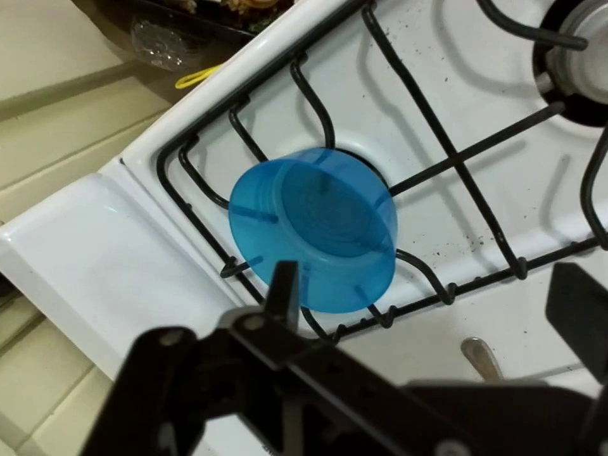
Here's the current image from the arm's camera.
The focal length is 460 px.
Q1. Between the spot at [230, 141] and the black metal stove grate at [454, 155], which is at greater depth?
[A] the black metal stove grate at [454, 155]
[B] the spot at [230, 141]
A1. [B] the spot at [230, 141]

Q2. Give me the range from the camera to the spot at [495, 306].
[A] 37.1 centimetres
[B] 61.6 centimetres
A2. [A] 37.1 centimetres

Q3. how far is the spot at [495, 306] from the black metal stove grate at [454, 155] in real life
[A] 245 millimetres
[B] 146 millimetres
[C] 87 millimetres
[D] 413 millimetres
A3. [B] 146 millimetres

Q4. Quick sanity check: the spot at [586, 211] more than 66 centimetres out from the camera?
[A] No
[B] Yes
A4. [A] No

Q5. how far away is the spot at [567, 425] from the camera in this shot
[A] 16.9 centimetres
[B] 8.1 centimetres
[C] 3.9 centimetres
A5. [B] 8.1 centimetres

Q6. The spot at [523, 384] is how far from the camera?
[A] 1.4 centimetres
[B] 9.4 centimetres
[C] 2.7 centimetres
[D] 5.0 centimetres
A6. [B] 9.4 centimetres

